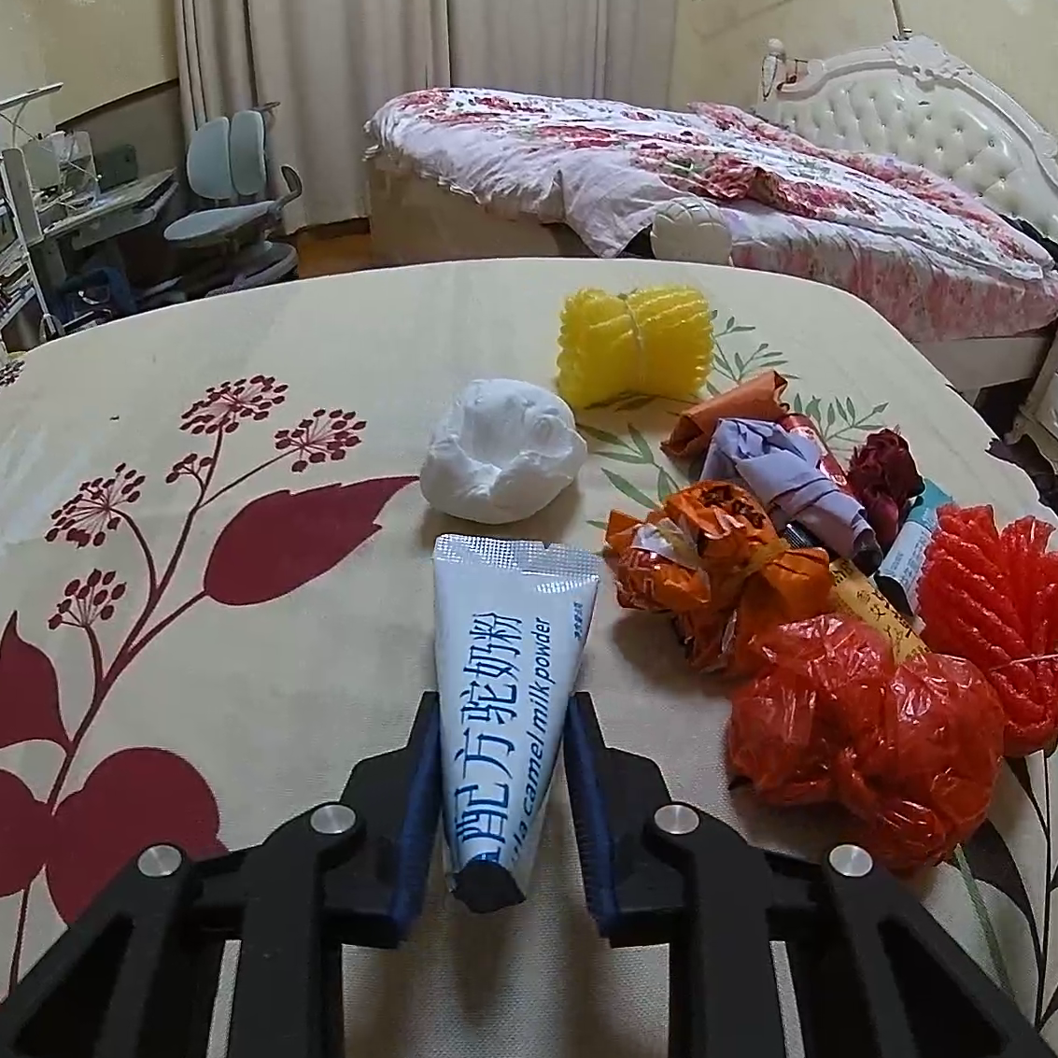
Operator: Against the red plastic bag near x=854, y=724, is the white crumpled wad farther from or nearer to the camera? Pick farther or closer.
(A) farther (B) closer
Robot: A
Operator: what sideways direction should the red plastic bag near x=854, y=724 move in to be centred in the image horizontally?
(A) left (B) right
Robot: A
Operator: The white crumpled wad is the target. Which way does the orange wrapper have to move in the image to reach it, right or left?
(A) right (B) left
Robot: B
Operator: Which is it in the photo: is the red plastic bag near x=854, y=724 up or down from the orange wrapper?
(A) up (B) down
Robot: B
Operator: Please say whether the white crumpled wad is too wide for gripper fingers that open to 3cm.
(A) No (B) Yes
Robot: B
